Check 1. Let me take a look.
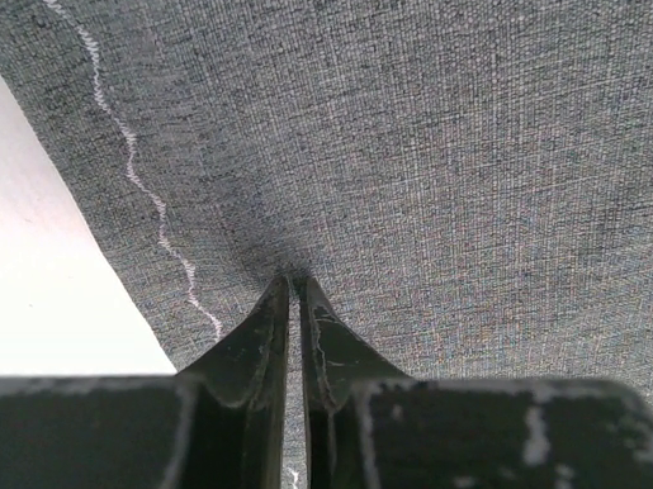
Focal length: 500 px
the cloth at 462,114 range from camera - 119 mm
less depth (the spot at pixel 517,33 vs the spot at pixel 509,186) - the spot at pixel 517,33
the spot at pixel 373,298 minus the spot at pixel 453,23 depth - 48 mm
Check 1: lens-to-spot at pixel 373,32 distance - 107 mm
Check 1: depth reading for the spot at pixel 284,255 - 143 mm
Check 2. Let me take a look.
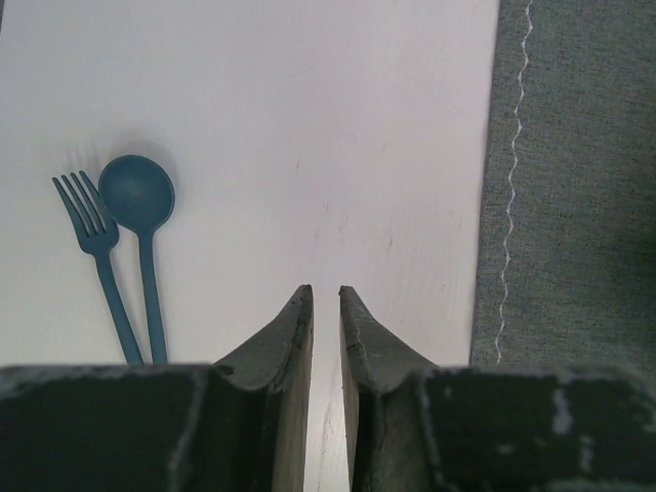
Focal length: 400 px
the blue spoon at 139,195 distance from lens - 229 mm
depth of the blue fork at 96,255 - 235 mm
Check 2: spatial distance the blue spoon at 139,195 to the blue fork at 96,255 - 46 mm
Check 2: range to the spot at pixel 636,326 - 286 mm
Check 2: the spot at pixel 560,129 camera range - 276 mm
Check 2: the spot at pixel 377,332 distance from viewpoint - 98 mm
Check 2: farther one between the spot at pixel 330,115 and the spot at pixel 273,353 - the spot at pixel 330,115
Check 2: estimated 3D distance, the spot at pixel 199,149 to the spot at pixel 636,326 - 327 mm
